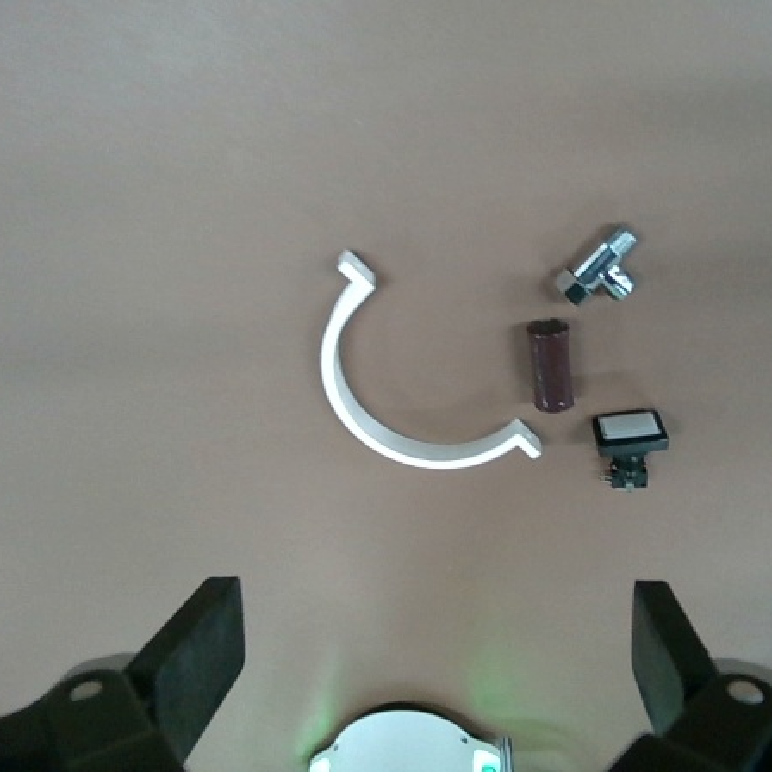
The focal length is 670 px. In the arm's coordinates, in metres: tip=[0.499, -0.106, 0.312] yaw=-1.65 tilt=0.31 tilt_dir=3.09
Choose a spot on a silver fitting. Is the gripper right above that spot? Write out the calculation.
Silver fitting: at (598, 271)
Where the gripper would land: (458, 278)
Gap right in the picture ≈ 0.093 m
Gap up in the picture ≈ 0.008 m
Picture right, in the arm's axes = (cos(yaw), sin(yaw)) = (cos(-1.65), sin(-1.65)) = (-0.079, -0.997)
Picture up, in the arm's axes = (-sin(yaw), cos(yaw)) = (0.997, -0.079)
Move = gap right * picture right + gap up * picture up = 0.093 * (-0.079, -0.997) + 0.008 * (0.997, -0.079) = (0.001, -0.093) m
Goal = tip + move = (0.499, -0.106) + (0.001, -0.093) = (0.500, -0.199) m
Distance to move = sqrt(0.001^2 + (-0.093)^2) = 0.093 m
Lined up (within 0.02 m)? 0.093 >= 0.02, so no
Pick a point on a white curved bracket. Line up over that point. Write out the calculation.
White curved bracket: at (423, 454)
Where the gripper would land: (458, 278)
Gap right in the picture ≈ -0.030 m
Gap up in the picture ≈ -0.132 m
Picture right, in the arm's axes = (cos(yaw), sin(yaw)) = (cos(-1.65), sin(-1.65)) = (-0.079, -0.997)
Picture up, in the arm's axes = (-sin(yaw), cos(yaw)) = (0.997, -0.079)
Move = gap right * picture right + gap up * picture up = -0.030 * (-0.079, -0.997) + (-0.132) * (0.997, -0.079) = (-0.129, 0.040) m
Goal = tip + move = (0.499, -0.106) + (-0.129, 0.040) = (0.370, -0.066) m
Distance to move = sqrt((-0.129)^2 + 0.040^2) = 0.135 m
Already lined up (within 0.02 m)? 0.135 >= 0.02, so no
